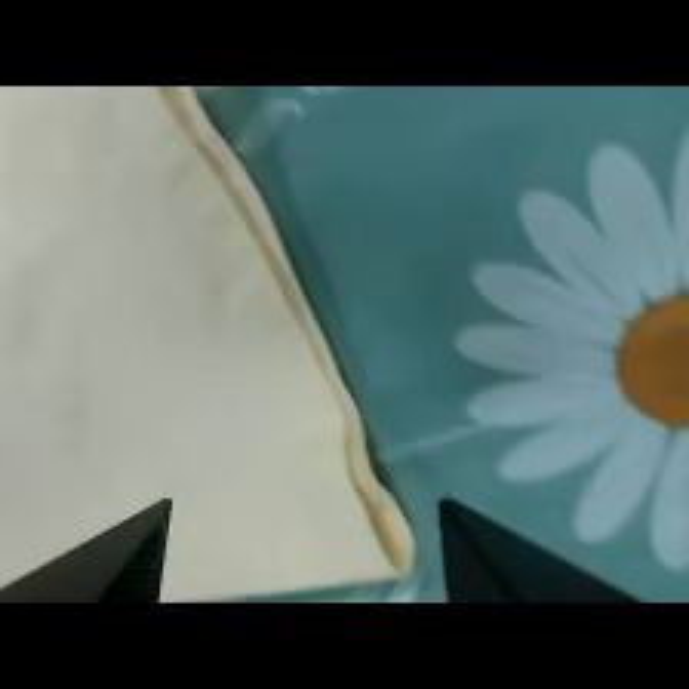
Q: What depth does the camera see point (567, 475) at? [cm] Roughly is fine. Digits only.
A: 21
Q: Estimate the camera's range to point (382, 521). [cm] Roughly is fine. Digits only.
A: 25
Q: hey which is further back, point (635, 336) or point (379, 407)
A: point (379, 407)
Q: What's the camera's distance to point (398, 459)? [cm] Roughly is fine. Digits only.
A: 24
Q: Distance from point (635, 336) to point (567, 475)? [cm] Roughly is fine. Digits only.
A: 5
